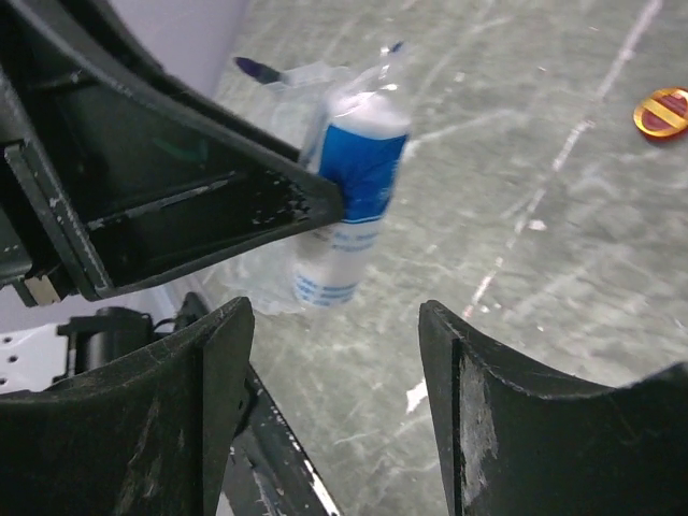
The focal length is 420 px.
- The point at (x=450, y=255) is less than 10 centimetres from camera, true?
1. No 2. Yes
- 1
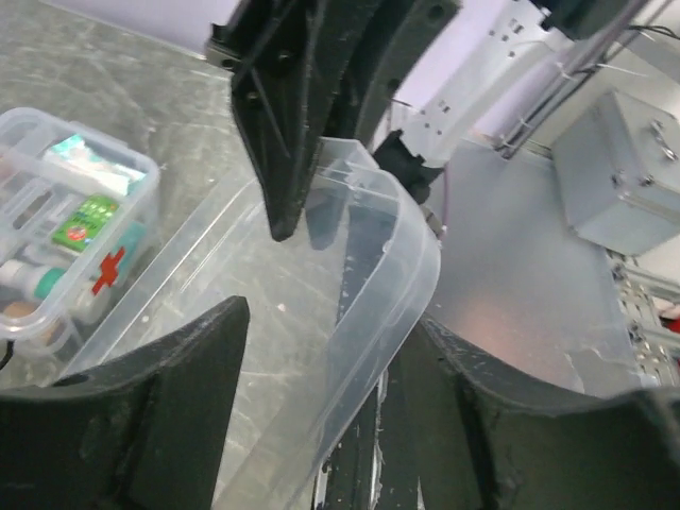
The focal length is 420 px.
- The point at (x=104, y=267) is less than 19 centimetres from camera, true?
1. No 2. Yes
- 1
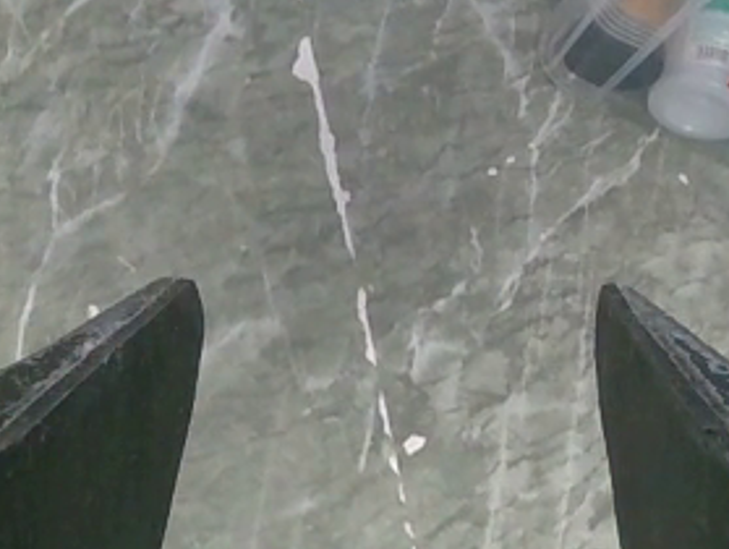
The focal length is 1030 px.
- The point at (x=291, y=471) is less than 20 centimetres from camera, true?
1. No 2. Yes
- 1
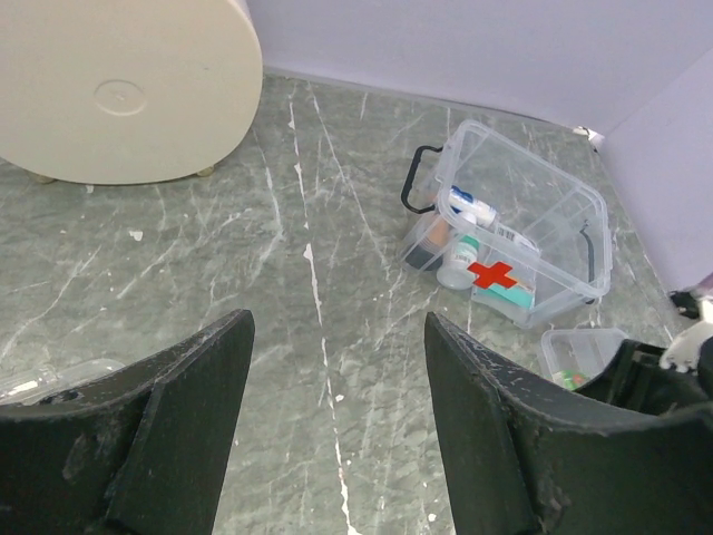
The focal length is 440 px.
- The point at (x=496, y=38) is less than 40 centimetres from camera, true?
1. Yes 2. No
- 2
